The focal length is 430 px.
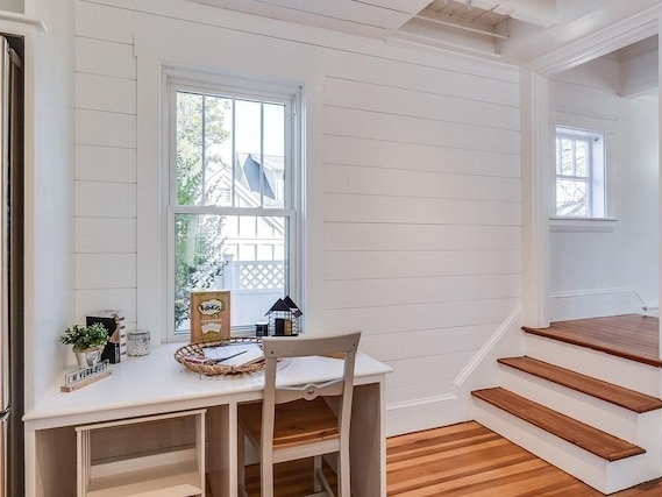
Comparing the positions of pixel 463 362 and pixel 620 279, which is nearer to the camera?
pixel 463 362

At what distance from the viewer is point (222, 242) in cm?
239

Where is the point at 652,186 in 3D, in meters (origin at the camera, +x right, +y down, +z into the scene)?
(2.90, -0.56, 3.90)

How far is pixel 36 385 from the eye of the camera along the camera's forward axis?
4.77 feet

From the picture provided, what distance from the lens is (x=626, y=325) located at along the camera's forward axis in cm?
327

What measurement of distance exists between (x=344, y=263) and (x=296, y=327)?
50 centimetres

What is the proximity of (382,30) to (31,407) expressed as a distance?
252 cm

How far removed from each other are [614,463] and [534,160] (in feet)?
6.37

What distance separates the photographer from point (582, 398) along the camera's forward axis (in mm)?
2496

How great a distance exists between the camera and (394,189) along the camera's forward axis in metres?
2.70

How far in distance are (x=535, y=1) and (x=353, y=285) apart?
1990 millimetres

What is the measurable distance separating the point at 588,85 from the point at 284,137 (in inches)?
107

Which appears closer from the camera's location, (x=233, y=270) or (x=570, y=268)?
(x=233, y=270)

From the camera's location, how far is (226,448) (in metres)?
1.69

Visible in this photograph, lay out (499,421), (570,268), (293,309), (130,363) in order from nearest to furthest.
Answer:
(130,363)
(293,309)
(499,421)
(570,268)

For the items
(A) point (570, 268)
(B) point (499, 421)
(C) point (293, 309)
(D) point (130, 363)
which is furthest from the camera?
(A) point (570, 268)

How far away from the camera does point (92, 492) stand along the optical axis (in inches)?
61.8

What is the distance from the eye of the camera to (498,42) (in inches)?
118

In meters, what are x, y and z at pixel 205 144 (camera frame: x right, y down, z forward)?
(-0.70, -0.57, 2.35)

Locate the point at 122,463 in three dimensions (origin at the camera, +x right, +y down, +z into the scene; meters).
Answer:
(-0.91, 0.94, 1.85)

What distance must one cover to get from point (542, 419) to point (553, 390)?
0.23 m

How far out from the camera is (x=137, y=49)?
2.10 meters

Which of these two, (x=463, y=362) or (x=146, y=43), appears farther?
(x=463, y=362)
